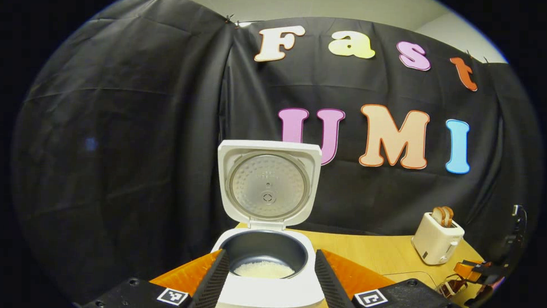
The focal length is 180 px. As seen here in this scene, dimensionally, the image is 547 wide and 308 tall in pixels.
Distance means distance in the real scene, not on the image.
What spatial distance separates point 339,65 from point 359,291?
34.15 inches

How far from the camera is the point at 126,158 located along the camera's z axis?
0.447m

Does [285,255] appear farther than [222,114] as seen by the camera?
No

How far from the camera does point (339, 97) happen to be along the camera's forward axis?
0.698m

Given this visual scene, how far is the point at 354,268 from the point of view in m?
0.090

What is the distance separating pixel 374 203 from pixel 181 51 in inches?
43.41

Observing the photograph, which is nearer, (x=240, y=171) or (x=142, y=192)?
(x=240, y=171)

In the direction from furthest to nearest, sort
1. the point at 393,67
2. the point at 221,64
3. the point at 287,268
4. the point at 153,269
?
the point at 221,64 > the point at 393,67 > the point at 153,269 > the point at 287,268

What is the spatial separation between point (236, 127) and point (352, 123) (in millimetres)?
506

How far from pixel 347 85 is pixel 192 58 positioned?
2.244ft

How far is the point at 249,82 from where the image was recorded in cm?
83.2

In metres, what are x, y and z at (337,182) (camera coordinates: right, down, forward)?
(0.274, 0.130, 0.724)

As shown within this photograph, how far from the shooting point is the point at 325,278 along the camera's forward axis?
0.092 metres

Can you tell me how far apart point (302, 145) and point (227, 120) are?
552 millimetres

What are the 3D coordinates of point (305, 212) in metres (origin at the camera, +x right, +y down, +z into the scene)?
(0.076, 0.157, 0.404)

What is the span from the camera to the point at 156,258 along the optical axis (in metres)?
0.512

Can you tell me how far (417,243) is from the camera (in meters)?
0.430

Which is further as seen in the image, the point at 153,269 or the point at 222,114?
the point at 222,114

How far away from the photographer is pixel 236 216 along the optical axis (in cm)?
41.6

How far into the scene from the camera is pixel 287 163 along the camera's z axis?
37.5 cm

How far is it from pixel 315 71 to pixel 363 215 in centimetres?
76.2

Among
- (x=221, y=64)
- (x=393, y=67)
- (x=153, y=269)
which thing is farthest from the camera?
(x=221, y=64)

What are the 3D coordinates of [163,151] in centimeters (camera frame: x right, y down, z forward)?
(-41.6, -2.3, 60.0)
